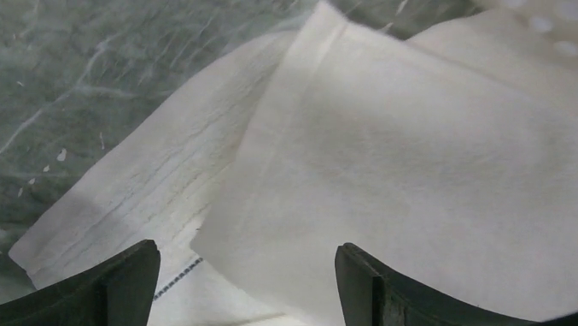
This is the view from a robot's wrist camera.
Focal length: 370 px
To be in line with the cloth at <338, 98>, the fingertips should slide 0.042 m right.
